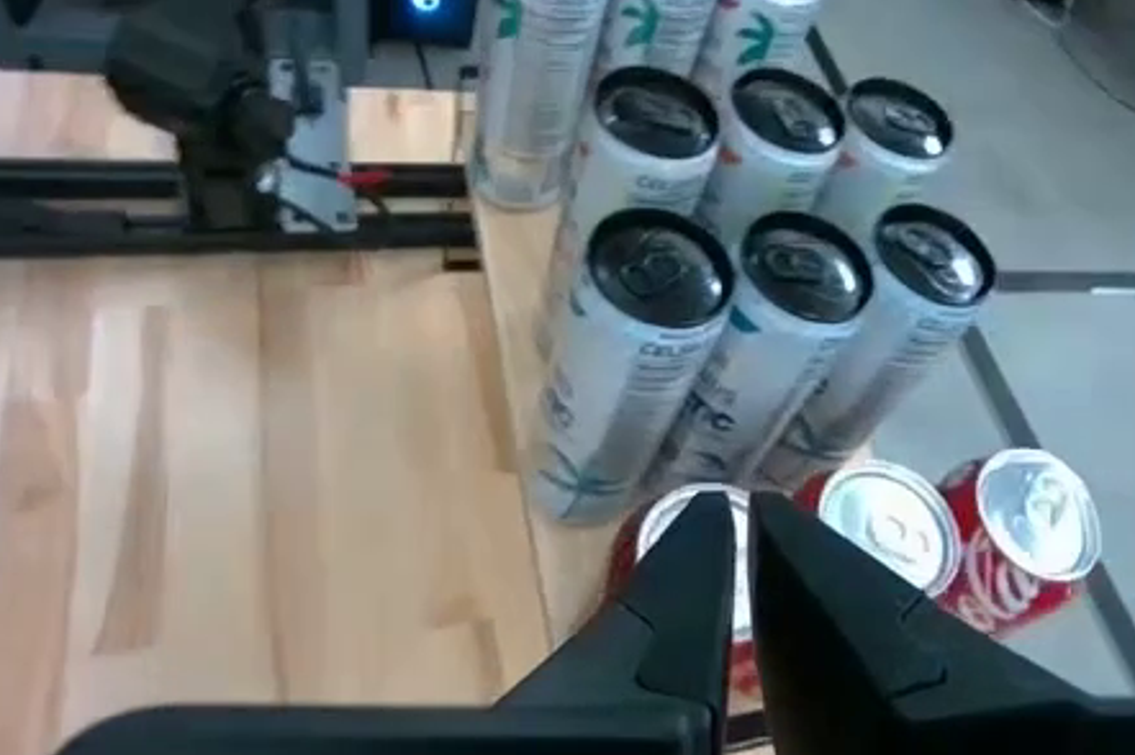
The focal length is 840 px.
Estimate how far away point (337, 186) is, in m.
0.629
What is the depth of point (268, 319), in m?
0.579
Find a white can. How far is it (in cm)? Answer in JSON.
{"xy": [779, 114], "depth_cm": 36.0}
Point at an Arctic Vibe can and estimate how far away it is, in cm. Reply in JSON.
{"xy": [553, 34], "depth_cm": 40.0}
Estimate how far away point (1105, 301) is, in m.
2.243
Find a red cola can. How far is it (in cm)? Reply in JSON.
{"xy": [1020, 499], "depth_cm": 31.5}
